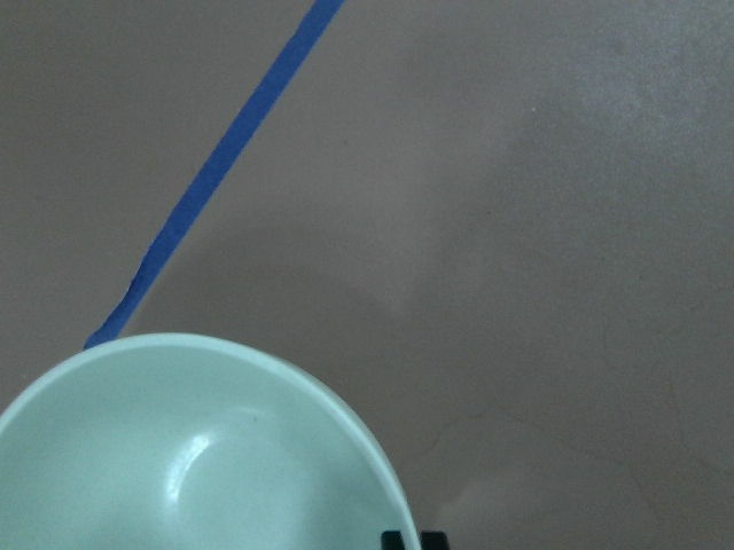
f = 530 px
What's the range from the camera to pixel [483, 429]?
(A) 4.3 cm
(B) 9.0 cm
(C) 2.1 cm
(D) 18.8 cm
(D) 18.8 cm
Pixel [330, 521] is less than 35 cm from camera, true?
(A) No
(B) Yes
(B) Yes
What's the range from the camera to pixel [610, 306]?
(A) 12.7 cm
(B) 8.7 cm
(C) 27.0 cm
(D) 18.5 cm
(D) 18.5 cm
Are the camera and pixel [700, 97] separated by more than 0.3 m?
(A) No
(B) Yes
(A) No
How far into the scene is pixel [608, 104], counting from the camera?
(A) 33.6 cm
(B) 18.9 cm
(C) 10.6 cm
(B) 18.9 cm
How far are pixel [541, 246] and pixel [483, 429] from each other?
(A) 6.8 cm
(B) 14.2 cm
(A) 6.8 cm
